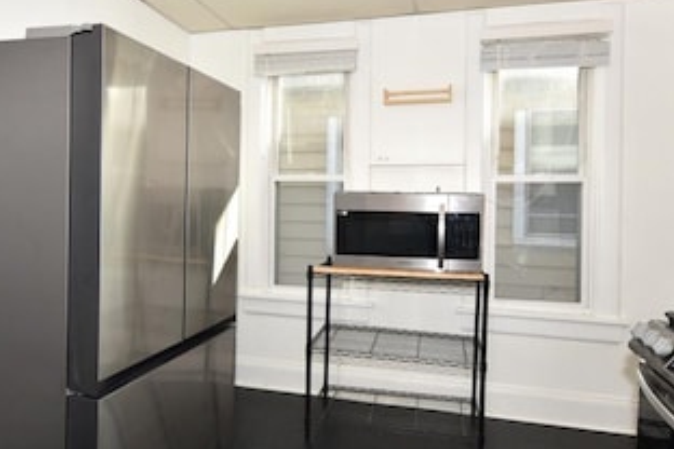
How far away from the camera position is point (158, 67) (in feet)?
5.93

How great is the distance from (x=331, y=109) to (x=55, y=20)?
1.71 meters

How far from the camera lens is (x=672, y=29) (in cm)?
273

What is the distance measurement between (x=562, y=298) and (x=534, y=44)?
5.17ft

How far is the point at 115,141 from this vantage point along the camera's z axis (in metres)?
1.61

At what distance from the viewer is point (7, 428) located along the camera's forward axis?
166 cm

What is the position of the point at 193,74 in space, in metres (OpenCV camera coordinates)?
(-0.61, -0.64, 2.04)

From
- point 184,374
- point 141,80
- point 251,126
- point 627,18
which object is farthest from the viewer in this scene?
point 251,126

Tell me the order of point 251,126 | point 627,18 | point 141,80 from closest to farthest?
1. point 141,80
2. point 627,18
3. point 251,126

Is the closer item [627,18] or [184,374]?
[184,374]

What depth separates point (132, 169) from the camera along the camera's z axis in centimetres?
171

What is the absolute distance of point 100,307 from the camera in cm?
160

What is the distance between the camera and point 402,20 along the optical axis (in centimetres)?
309

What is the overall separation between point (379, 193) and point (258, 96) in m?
1.14

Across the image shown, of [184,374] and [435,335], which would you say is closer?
[184,374]

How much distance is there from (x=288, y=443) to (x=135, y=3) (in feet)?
8.82

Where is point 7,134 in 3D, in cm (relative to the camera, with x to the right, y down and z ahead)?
(-109, -30, 161)

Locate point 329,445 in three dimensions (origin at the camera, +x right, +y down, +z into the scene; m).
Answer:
(-0.04, 1.20, 2.73)

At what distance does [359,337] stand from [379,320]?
0.17m

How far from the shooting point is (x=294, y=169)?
3.48 meters

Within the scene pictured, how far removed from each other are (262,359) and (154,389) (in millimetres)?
1629

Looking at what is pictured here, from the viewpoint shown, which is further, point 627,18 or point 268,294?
point 268,294

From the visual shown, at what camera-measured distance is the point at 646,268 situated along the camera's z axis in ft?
9.35
